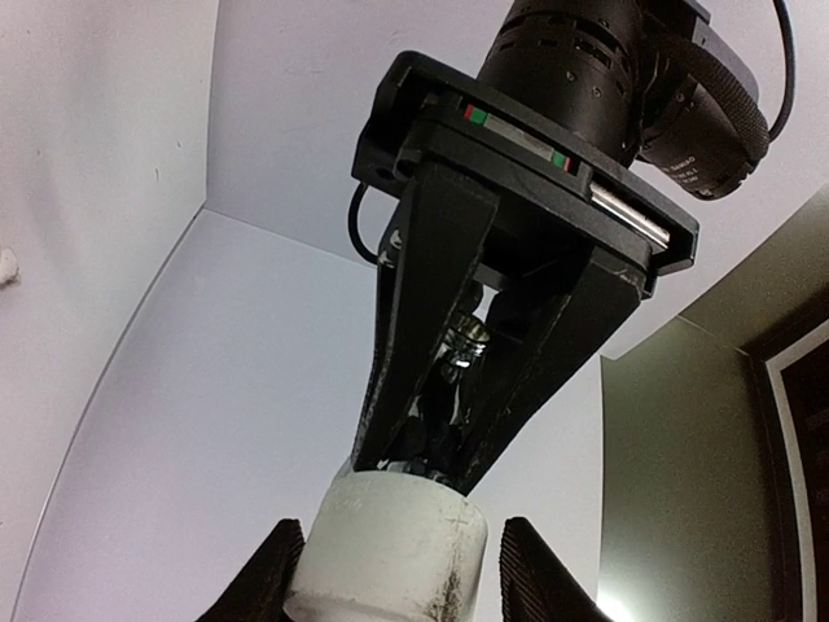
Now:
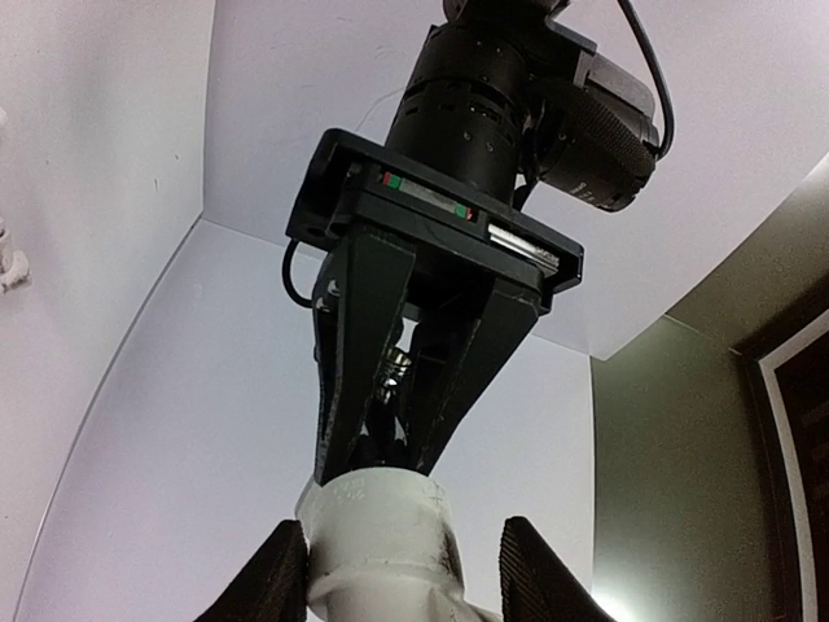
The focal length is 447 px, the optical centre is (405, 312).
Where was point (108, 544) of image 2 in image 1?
[107, 546]
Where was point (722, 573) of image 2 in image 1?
[724, 576]
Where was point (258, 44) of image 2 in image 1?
[265, 27]
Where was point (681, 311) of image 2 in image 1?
[694, 312]
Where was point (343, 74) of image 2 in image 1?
[355, 60]
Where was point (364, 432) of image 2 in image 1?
moved
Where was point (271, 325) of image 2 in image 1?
[275, 319]
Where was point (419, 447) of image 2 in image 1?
moved
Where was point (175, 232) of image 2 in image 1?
[177, 222]
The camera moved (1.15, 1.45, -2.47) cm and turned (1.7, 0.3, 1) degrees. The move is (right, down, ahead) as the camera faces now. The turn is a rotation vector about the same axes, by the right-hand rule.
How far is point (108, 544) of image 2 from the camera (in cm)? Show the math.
Same point in image 1: (107, 546)
Lens distortion: too large to triangulate
Depth by eye ≈ 48.1 cm
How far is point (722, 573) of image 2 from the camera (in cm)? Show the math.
Same point in image 1: (724, 576)
Lens distortion: too large to triangulate
Depth by eye ≈ 82.6 cm
